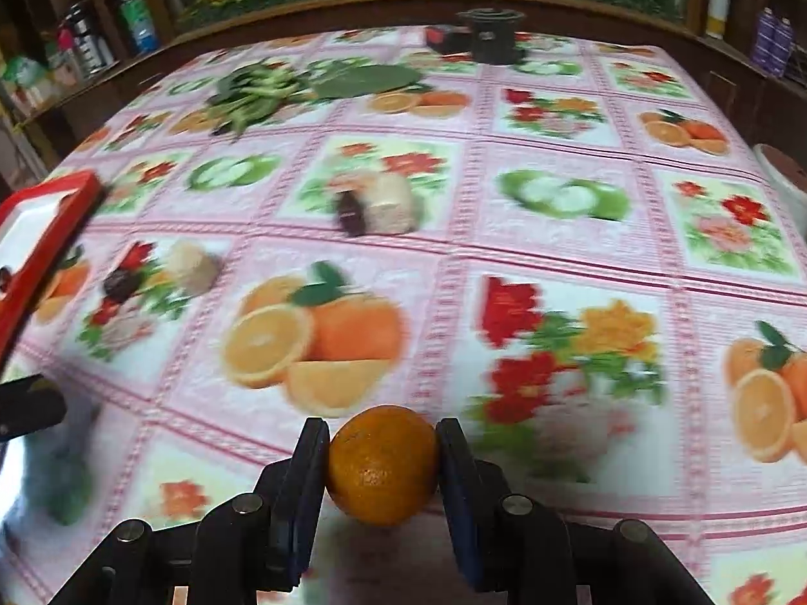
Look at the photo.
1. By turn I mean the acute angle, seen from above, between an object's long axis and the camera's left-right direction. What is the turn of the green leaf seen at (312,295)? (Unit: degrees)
3 degrees
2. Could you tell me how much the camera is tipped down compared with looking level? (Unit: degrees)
52 degrees
